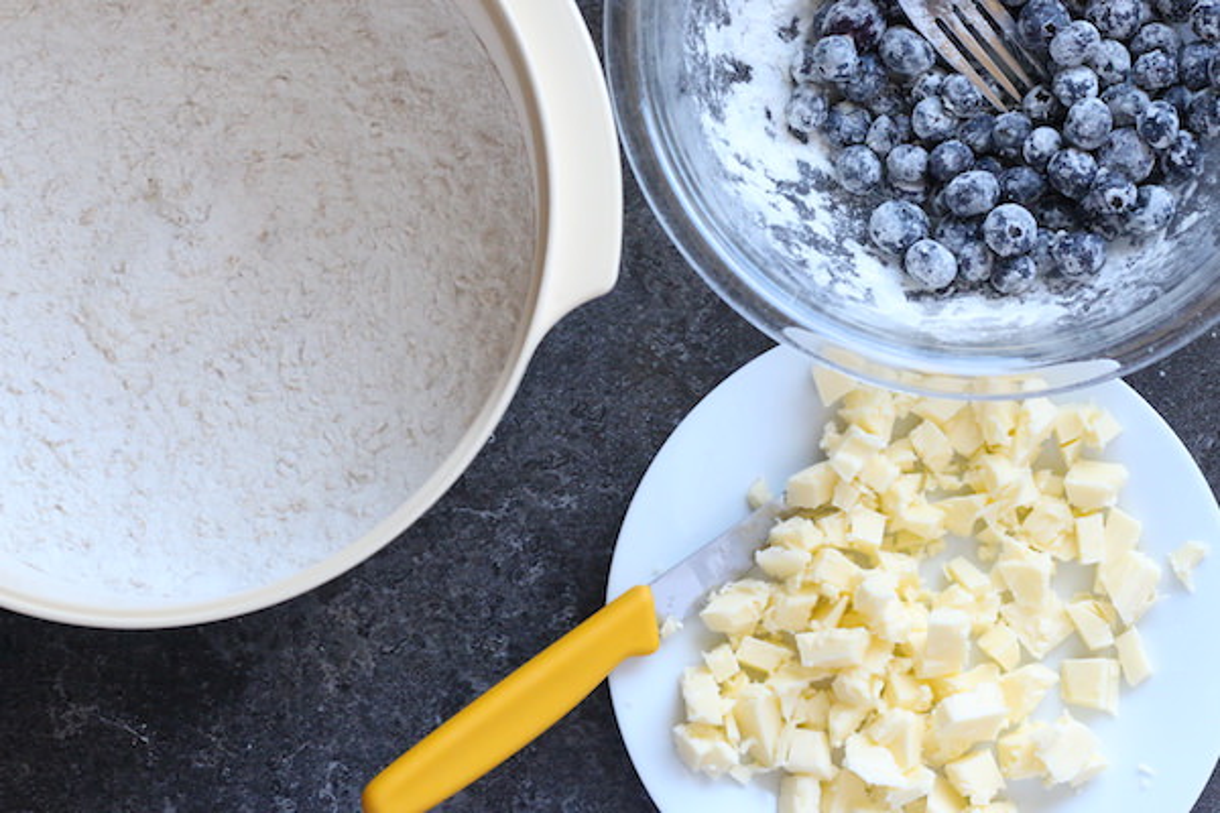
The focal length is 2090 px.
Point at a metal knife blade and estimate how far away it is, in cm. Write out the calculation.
Location: (712, 564)
Edge pixels: (657, 610), (781, 507)
Size in pixels = sqrt((781 - 657)^2 + (610 - 507)^2) = 161 px
Actual size ≈ 5.1 cm
Distance from the camera = focal length * actual size / size in pixels = 2090 * 5.1 / 161 = 66.2 cm
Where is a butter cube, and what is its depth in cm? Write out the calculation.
Location: (1068, 753)
Edge pixels: (1050, 726), (1088, 779)
Size in pixels = sqrt((1088 - 1050)^2 + (779 - 726)^2) = 65 px
Actual size ≈ 2.0 cm
Distance from the camera = focal length * actual size / size in pixels = 2090 * 2.0 / 65 = 64.3 cm
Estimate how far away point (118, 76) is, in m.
0.628
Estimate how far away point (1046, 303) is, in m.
0.634
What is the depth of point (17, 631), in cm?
68.2
